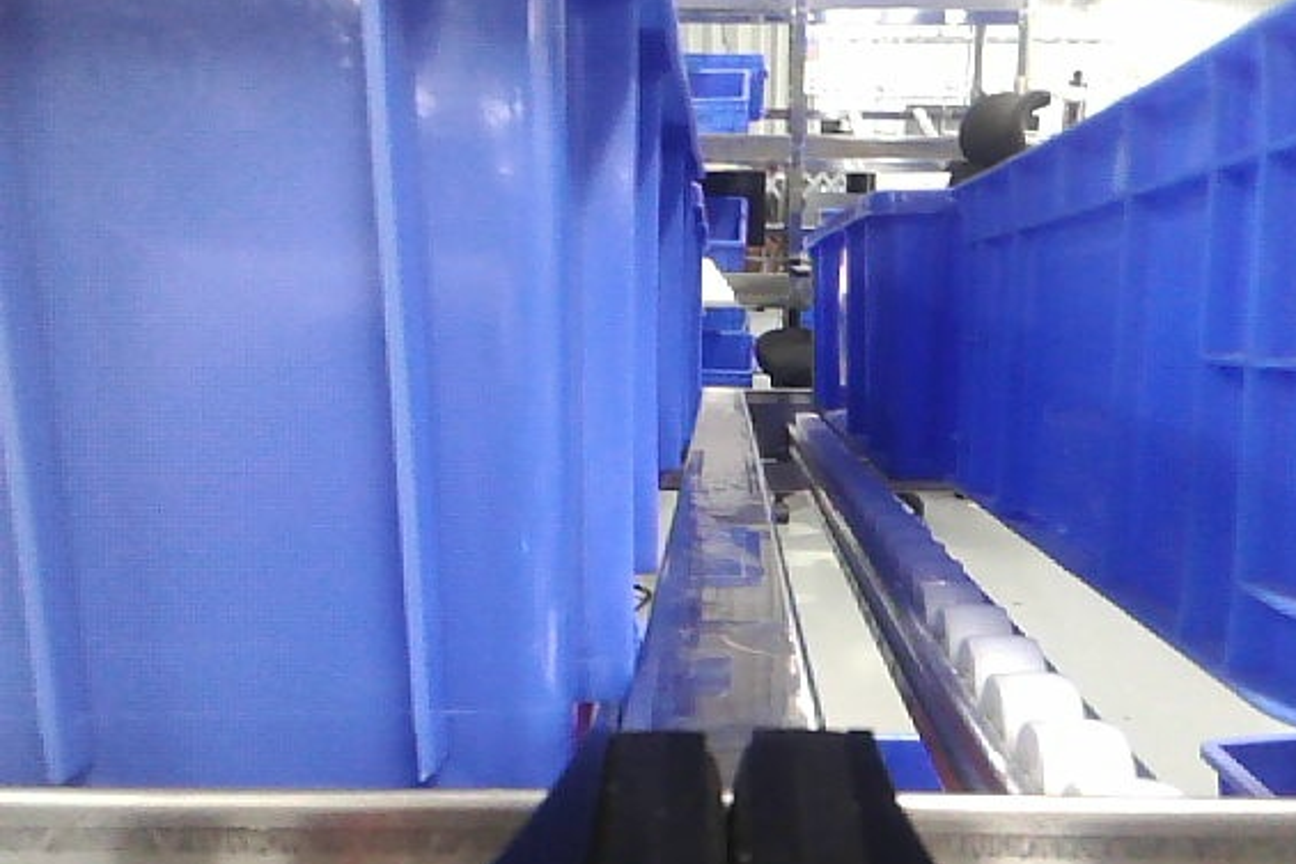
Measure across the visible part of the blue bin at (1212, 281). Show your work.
True size: about 16.2 cm
Edge pixels: (1212, 51), (1212, 668)
Apparent size = 668 - 51 = 617 px
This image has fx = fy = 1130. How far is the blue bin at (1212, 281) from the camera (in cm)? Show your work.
Depth = focal length * true size / apparent size = 1130 * 16.2 / 617 = 29.7 cm
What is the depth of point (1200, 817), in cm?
19.1
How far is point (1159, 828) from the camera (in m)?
0.192
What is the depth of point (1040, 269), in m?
0.464
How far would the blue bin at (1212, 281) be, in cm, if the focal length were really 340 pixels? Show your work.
Depth = focal length * true size / apparent size = 340 * 16.2 / 617 = 8.9 cm
